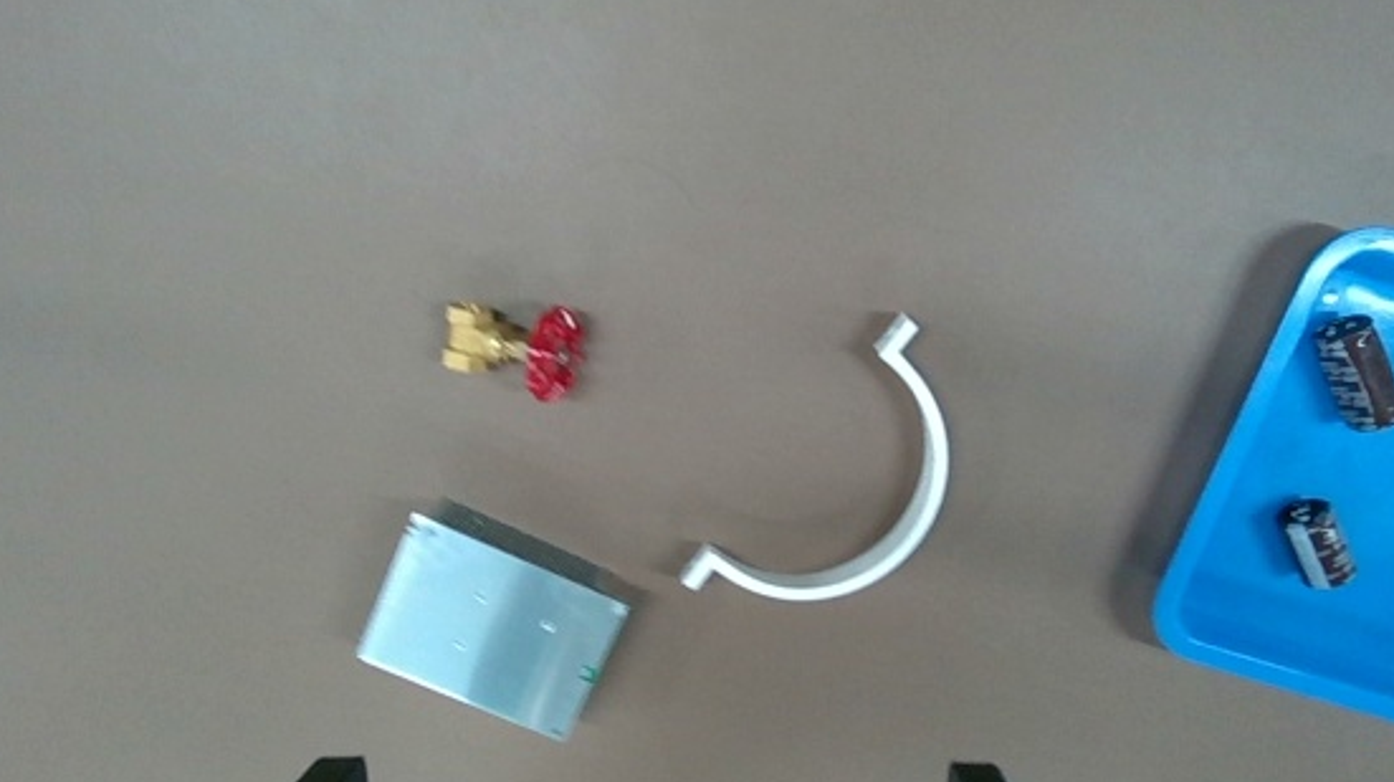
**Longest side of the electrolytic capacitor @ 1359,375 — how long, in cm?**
Physically, the electrolytic capacitor @ 1359,375 is about 6.5 centimeters in length.

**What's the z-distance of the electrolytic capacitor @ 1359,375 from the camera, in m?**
The camera sees the electrolytic capacitor @ 1359,375 at a depth of 0.537 meters.

